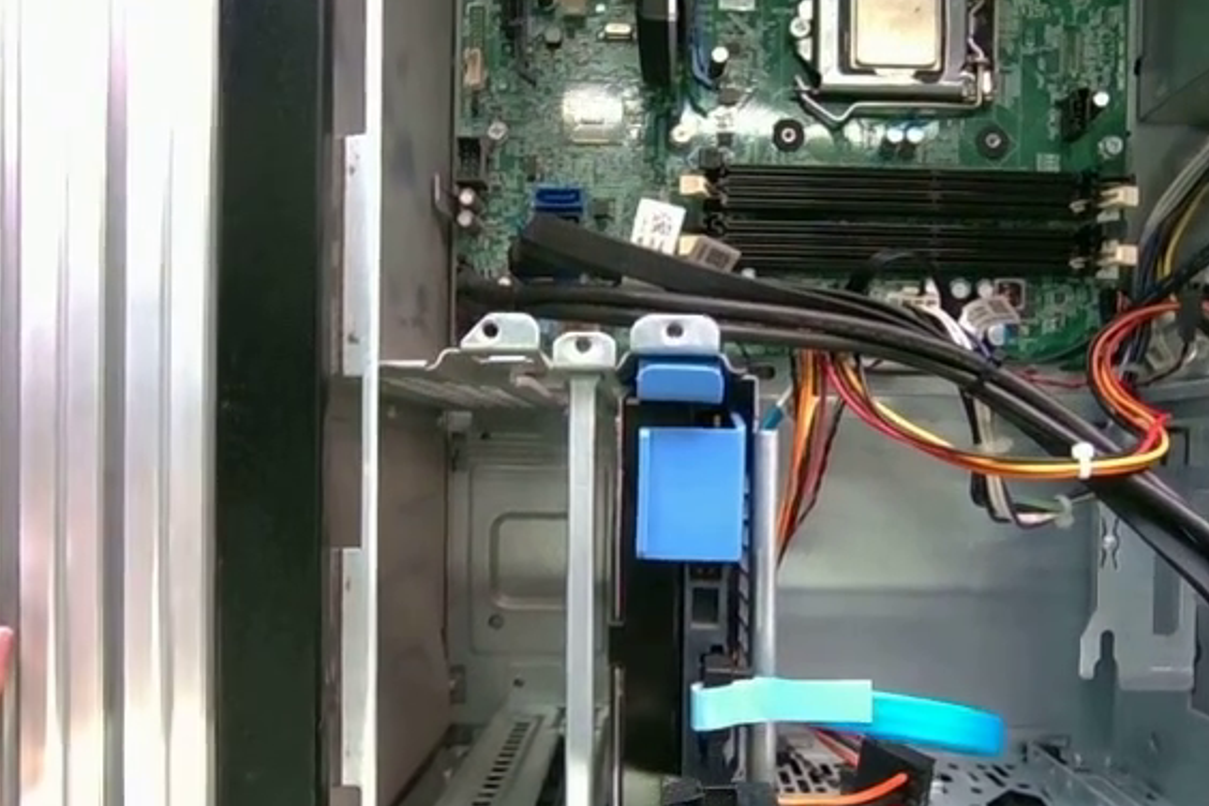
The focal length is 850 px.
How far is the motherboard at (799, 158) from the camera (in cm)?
30.9
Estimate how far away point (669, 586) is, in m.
0.171
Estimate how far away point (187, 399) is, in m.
0.322
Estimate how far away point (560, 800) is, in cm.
23.2
